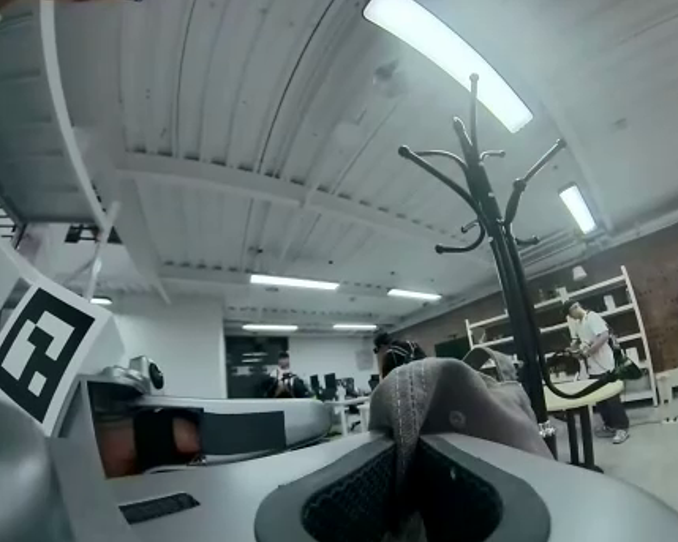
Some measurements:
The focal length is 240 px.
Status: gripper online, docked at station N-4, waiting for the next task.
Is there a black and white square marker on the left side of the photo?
Yes, there is one.
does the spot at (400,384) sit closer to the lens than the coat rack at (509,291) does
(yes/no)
yes
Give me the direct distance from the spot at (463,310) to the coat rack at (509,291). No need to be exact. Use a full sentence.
The segment joining the spot at (463,310) and the coat rack at (509,291) has a length of 4.4 meters.
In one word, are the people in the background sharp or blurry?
Blurry
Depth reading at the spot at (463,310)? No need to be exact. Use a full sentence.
The z-distance from the camera to the spot at (463,310) is 4.2 meters.
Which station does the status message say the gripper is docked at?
Station N-4
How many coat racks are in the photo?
There is one coat rack.
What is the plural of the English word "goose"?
The plural of "goose" is "geese".
